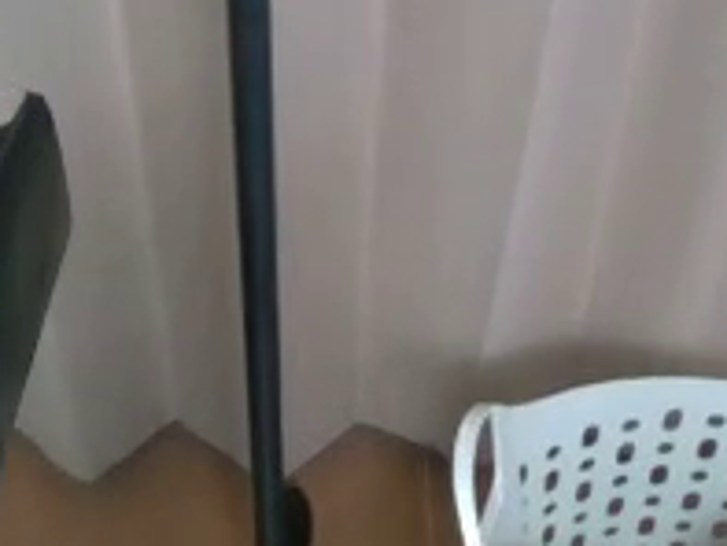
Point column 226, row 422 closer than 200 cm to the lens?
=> Yes.
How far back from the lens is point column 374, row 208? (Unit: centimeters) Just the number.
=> 110.4
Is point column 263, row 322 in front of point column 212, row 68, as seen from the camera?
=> Yes.
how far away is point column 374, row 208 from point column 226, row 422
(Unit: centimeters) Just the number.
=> 30.7
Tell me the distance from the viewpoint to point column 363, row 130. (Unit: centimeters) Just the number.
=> 103.6
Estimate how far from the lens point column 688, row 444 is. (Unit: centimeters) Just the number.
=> 97.9
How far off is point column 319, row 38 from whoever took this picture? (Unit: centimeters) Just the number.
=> 93.4
